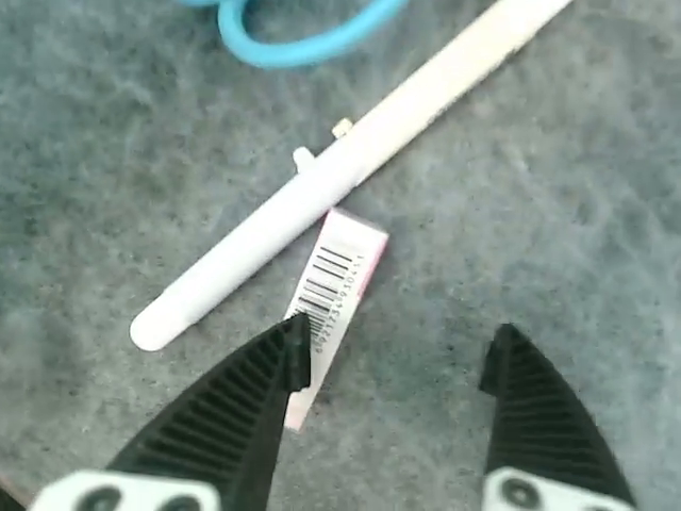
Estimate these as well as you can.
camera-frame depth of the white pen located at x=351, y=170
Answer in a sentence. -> I'd say 11.8 centimetres.
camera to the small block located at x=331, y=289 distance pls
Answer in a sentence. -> It's roughly 11.9 centimetres from the lens.
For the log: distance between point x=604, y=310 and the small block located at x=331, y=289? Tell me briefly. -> Roughly 7.8 centimetres in a straight line.
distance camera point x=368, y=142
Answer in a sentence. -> It's 11.7 centimetres away.
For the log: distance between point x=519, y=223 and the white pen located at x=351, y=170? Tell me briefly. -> About 4.9 centimetres, straight-line.
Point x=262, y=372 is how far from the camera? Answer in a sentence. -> I'd estimate 10.6 centimetres.
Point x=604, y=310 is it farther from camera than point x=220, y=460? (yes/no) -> Yes.
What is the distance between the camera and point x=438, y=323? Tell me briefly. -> About 13.6 centimetres.
